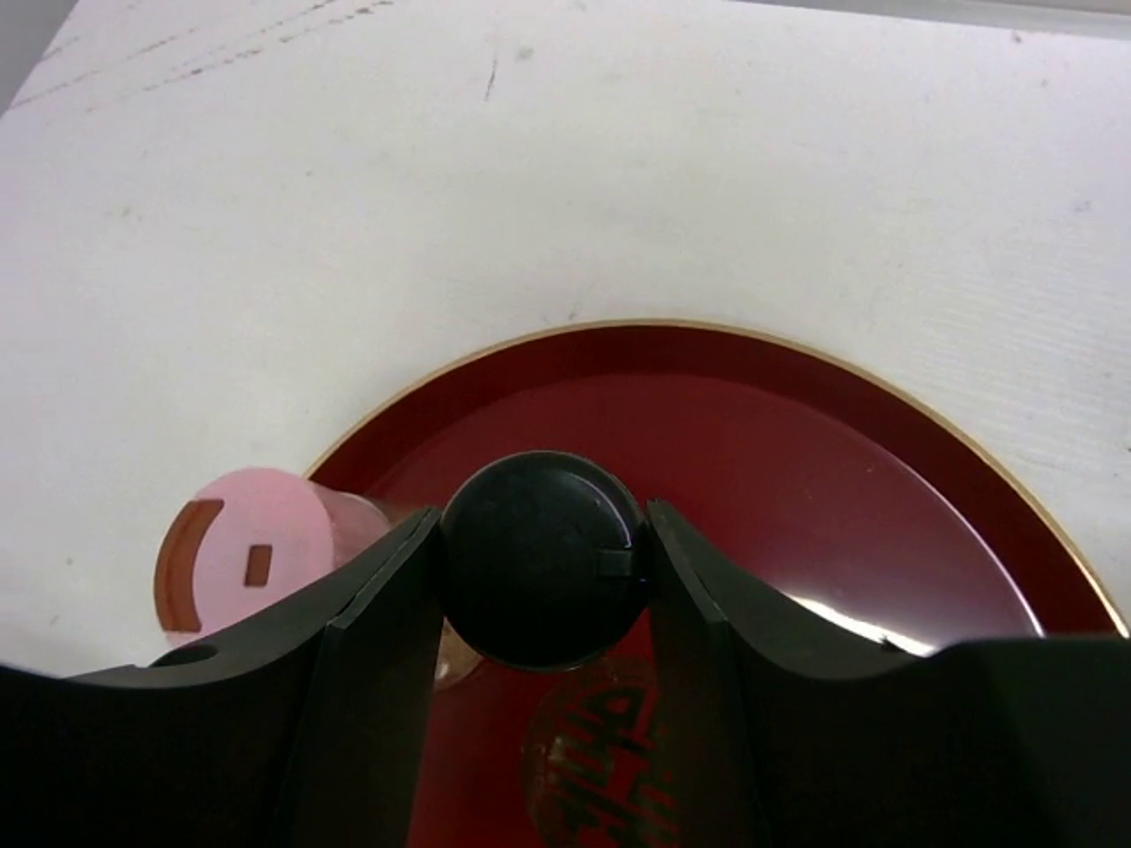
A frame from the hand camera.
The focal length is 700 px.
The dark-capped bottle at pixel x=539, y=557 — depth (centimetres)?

About 12.6 cm

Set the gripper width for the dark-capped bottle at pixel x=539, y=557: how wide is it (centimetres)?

About 3.7 cm

